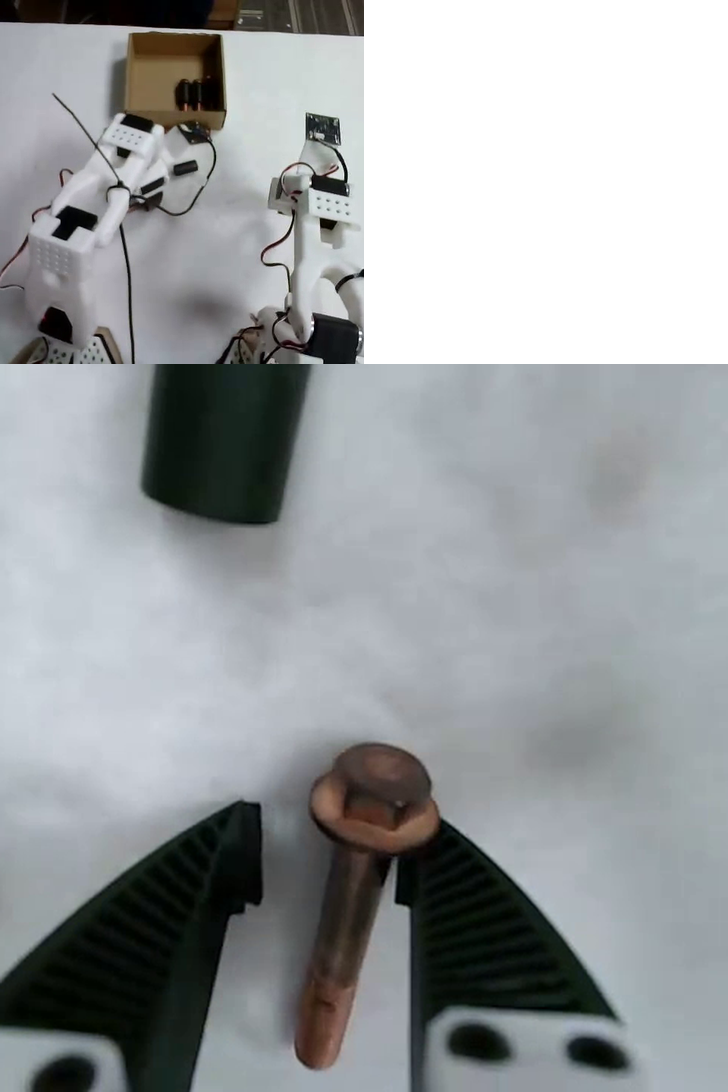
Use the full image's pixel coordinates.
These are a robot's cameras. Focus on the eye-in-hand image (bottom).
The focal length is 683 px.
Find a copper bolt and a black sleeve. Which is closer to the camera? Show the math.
Copper bolt: at (357, 895), depth ~ 11.4 cm
Black sleeve: at (222, 442), depth ~ 7.7 cm
Comparison: 7.7 < 11.4
Closer to the camera: black sleeve
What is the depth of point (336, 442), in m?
0.094
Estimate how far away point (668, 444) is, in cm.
9.6
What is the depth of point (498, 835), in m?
0.126
